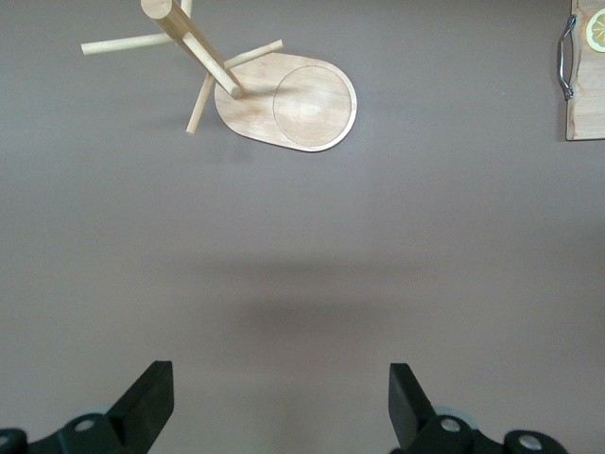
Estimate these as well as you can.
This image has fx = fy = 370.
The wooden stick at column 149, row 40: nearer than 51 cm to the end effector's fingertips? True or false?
True.
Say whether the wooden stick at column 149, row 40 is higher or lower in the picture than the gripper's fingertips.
Higher.
